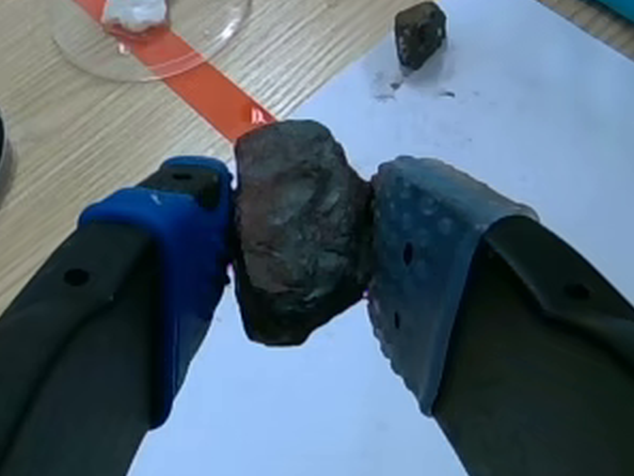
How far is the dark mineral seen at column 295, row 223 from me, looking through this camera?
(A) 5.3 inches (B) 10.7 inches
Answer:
(A) 5.3 inches
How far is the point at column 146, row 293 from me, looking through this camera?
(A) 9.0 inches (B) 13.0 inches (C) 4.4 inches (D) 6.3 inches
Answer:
(C) 4.4 inches
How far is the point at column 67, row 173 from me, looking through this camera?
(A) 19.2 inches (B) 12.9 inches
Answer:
(B) 12.9 inches
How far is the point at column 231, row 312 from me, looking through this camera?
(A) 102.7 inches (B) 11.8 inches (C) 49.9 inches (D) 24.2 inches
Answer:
(B) 11.8 inches
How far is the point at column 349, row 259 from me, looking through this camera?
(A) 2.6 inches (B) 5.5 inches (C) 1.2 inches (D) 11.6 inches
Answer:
(B) 5.5 inches
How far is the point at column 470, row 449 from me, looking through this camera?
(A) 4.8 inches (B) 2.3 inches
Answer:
(A) 4.8 inches
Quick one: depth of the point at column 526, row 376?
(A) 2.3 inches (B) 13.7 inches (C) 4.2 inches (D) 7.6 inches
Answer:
(C) 4.2 inches
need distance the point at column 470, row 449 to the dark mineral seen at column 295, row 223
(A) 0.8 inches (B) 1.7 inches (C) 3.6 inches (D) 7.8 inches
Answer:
(B) 1.7 inches
